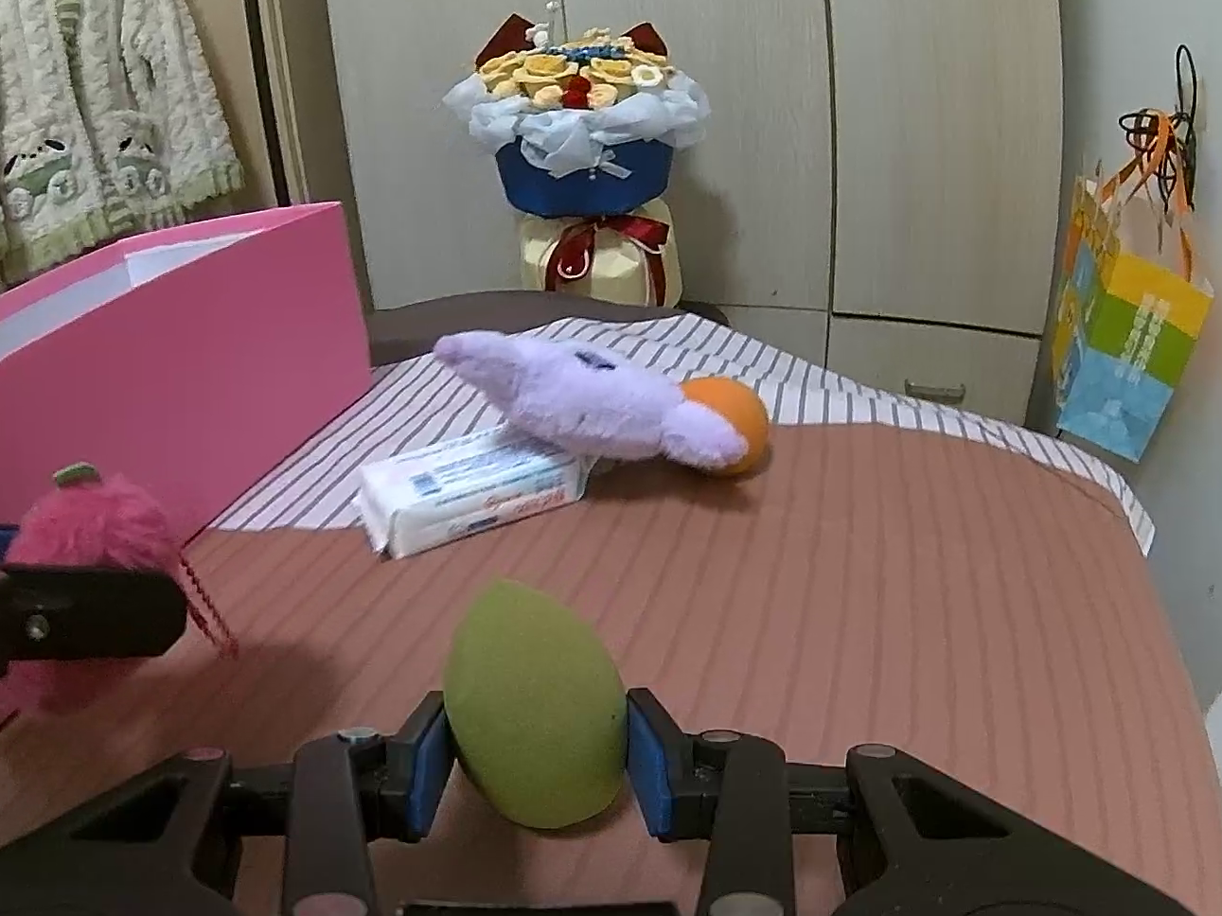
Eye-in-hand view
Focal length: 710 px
If the robot picked up the green sponge, would it need to carry it left or right to reach the strawberry plush located at (90, 535)?
[A] right [B] left
Answer: [B] left
Taking the pink box located at (147, 374) as the fixed target, in which direction, right or left, must the green sponge travel within the frame?
[A] left [B] right
Answer: [A] left
Which vertical direction in the image is the green sponge from the white pack? Choose up or down.
[A] down [B] up
Answer: [A] down
Relative to the purple plush located at (593, 397), where is the pink box located at (147, 374) along the camera's left/right, up/down and forward/back axes?
[A] 7 inches to the left; 1 inch up; 0 inches back [B] 7 inches to the right; 1 inch up; 0 inches back
Answer: [A] 7 inches to the left; 1 inch up; 0 inches back
With respect to the strawberry plush located at (90, 535), where is the orange ball in depth from the camera: farther or closer?
[A] farther [B] closer
Answer: [A] farther
